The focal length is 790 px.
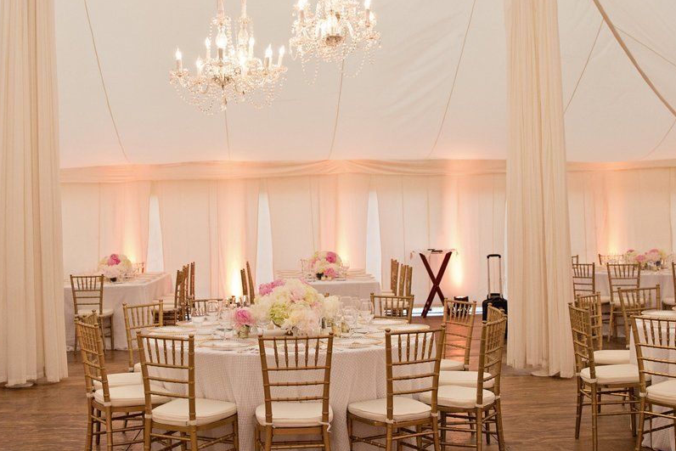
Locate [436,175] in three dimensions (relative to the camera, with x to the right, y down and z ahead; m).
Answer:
(1.74, -0.90, 14.05)

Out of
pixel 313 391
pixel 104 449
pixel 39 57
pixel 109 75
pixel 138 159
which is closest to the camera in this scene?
pixel 313 391

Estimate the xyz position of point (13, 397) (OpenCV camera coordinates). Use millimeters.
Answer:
(-2962, 1569, 7136)

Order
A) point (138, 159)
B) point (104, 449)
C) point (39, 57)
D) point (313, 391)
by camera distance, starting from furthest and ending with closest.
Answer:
point (138, 159) → point (39, 57) → point (104, 449) → point (313, 391)

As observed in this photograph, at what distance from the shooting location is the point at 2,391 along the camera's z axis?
7.43 metres

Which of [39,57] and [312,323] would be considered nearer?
[312,323]

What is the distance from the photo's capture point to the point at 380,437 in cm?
481

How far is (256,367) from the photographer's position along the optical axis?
4.69 metres

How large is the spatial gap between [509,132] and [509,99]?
0.33 metres

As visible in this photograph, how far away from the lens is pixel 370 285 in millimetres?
10153

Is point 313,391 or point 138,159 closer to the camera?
point 313,391

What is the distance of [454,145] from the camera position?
13.1 meters

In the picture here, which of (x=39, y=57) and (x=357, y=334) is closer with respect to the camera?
(x=357, y=334)

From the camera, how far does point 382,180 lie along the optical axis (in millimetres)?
14070

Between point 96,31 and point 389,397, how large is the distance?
7.51 meters

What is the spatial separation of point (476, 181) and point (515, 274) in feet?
20.2

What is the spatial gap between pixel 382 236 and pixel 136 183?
4.43m

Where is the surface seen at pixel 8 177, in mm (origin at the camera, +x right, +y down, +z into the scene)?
(-3218, -464, 7575)

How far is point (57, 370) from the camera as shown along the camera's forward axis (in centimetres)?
780

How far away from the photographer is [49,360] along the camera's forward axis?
25.5 feet

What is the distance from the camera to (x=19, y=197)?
24.8 feet

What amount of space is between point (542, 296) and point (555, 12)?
2848 millimetres

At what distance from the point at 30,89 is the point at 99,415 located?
3.67m
